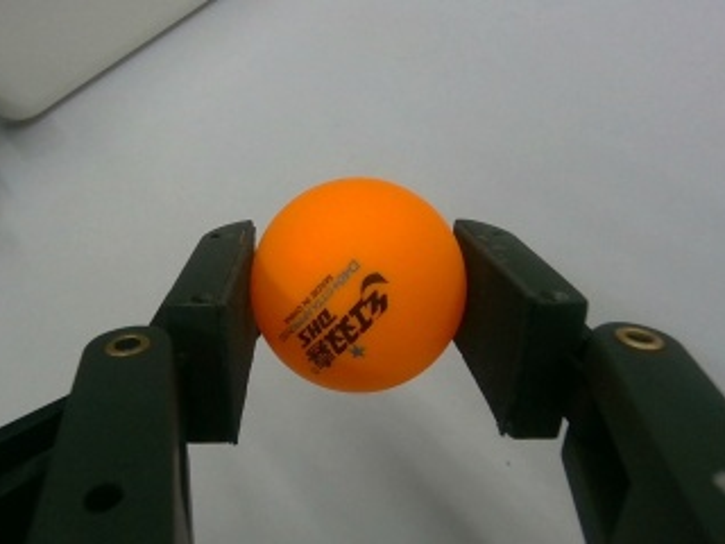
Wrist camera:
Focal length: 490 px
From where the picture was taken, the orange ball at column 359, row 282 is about 8 centimeters away.
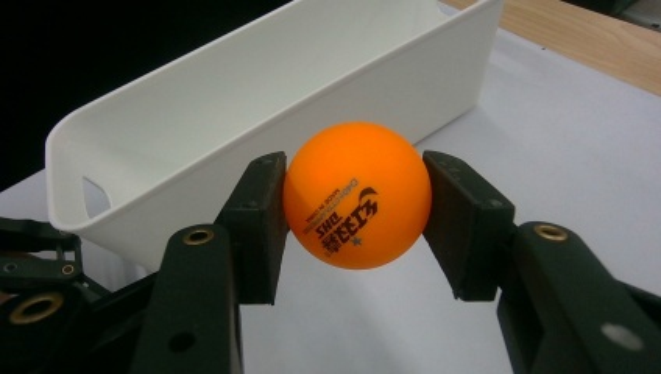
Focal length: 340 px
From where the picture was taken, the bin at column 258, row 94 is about 26 centimeters away.
